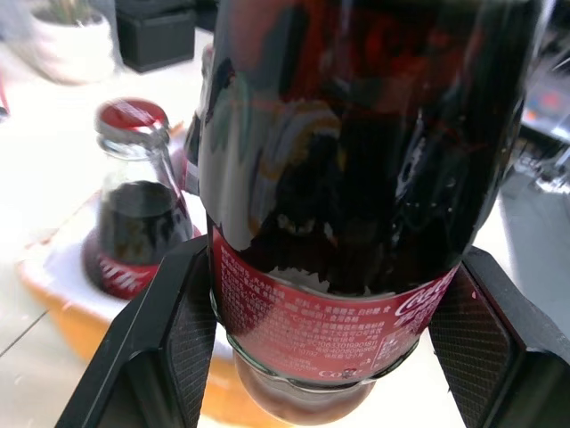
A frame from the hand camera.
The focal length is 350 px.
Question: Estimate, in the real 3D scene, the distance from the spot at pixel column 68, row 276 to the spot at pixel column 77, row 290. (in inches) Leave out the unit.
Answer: 0.3

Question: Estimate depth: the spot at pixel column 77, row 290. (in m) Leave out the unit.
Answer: 0.168

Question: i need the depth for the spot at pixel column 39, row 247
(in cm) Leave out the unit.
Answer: 17.4

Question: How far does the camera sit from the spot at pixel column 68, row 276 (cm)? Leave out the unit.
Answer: 16.9

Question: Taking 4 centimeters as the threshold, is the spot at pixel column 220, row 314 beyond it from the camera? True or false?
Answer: true

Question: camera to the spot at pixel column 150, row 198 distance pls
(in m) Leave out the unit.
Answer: 0.166

